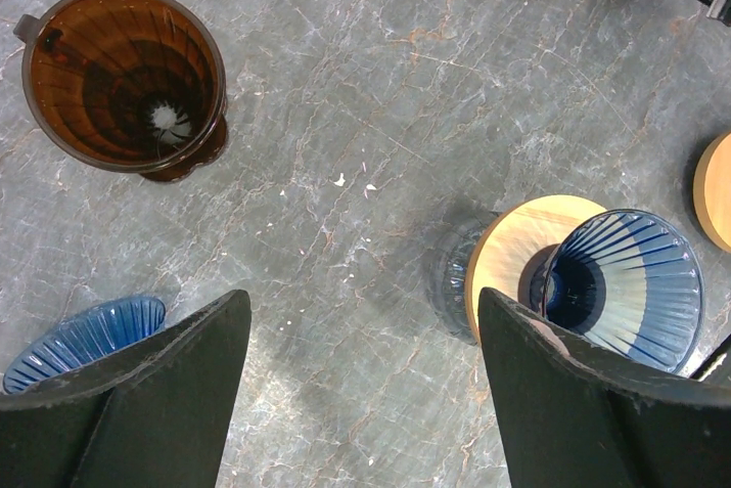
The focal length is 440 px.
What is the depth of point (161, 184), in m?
0.327
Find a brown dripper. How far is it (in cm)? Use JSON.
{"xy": [125, 83], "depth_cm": 29.4}
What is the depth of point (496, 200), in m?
0.377
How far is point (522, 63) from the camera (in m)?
0.382
